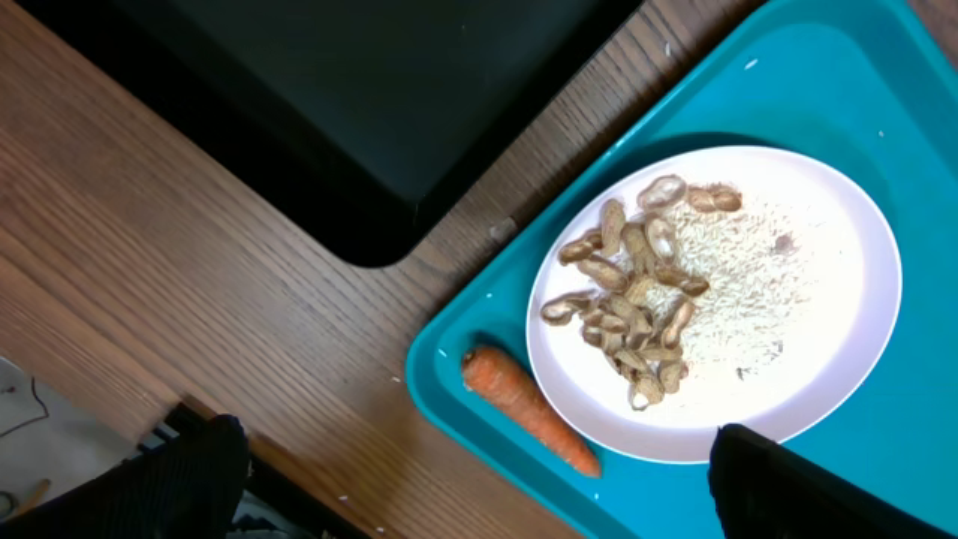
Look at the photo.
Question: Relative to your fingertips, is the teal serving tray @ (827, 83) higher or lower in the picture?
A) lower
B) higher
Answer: B

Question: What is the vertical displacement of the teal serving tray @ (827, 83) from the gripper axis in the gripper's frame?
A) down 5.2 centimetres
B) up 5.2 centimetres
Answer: B

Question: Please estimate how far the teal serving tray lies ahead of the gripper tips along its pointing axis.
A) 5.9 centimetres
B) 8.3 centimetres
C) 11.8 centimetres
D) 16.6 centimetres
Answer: D

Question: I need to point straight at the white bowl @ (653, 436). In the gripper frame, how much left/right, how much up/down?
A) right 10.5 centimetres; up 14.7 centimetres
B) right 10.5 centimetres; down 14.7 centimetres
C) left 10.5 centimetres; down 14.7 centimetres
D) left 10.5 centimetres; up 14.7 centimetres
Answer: B

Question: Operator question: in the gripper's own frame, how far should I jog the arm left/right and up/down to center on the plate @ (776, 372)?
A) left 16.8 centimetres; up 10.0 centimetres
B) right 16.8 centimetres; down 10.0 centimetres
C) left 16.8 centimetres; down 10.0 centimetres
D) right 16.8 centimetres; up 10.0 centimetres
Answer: B

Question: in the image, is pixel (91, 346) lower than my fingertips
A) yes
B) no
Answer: B

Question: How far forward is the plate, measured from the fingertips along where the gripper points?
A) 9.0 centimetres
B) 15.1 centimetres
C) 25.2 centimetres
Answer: B

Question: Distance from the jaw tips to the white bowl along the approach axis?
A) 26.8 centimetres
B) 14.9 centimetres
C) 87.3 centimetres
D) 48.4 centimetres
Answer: B

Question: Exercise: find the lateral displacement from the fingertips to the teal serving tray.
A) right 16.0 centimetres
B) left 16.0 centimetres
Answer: A

